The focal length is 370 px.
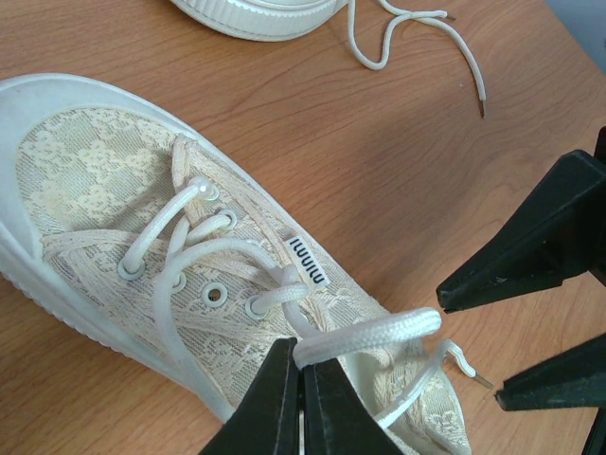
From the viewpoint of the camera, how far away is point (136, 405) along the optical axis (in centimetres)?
15.8

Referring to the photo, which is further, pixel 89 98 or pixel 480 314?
pixel 480 314

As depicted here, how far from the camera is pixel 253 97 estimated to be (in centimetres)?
23.9

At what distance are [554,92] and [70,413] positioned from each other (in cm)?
50.3

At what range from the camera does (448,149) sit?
29.7cm

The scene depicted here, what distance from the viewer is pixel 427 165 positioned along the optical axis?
0.923 feet

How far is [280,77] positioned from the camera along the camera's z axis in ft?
0.83

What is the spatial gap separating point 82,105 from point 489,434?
10.74 inches

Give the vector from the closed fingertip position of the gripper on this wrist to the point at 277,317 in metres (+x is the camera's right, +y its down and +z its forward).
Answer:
(-0.008, -0.004, 0.034)

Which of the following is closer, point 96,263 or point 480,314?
point 96,263

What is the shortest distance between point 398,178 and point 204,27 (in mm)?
166

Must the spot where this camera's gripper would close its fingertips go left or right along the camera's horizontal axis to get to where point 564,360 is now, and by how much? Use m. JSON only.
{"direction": "right", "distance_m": 0.085}

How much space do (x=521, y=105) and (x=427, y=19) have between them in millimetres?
126

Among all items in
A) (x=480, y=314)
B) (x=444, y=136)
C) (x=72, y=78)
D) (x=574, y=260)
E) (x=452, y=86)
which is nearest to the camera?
(x=72, y=78)

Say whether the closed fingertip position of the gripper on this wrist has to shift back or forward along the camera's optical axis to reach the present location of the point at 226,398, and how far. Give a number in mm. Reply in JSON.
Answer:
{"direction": "forward", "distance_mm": 29}

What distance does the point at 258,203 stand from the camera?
0.16m

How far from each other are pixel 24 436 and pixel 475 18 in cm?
49.0

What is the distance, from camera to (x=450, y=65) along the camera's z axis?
34.0 cm

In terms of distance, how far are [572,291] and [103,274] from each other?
1.108 feet

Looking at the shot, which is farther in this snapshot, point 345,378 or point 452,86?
point 452,86

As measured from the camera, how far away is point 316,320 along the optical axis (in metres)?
0.14

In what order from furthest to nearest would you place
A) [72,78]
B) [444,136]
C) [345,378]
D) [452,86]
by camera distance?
[452,86] → [444,136] → [72,78] → [345,378]

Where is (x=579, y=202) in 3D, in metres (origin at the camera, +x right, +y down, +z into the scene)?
(0.105, -0.010, 0.138)

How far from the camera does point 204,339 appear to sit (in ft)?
0.41

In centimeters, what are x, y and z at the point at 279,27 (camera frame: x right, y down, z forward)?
(-1.3, -13.5, 24.6)

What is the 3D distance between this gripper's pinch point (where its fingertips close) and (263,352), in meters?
0.03

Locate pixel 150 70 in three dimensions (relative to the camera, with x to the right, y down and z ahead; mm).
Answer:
(-88, -93, 216)
